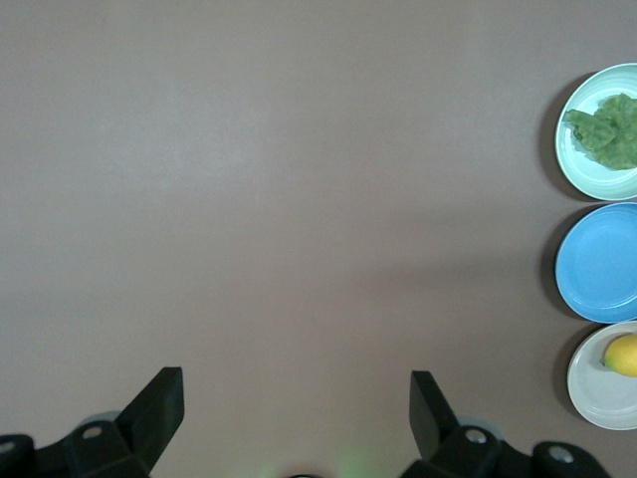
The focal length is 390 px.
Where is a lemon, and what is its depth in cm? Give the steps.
Location: (620, 358)
Opposite edges: (620, 337), (620, 372)
Size in the image = 372 - 337 = 35 px
Physical size ≈ 5.7 cm
Depth = focal length × physical size / size in the image = 390 × 5.7 / 35 = 63.5 cm
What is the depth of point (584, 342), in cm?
64.0
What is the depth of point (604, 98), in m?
0.580
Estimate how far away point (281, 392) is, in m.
0.670
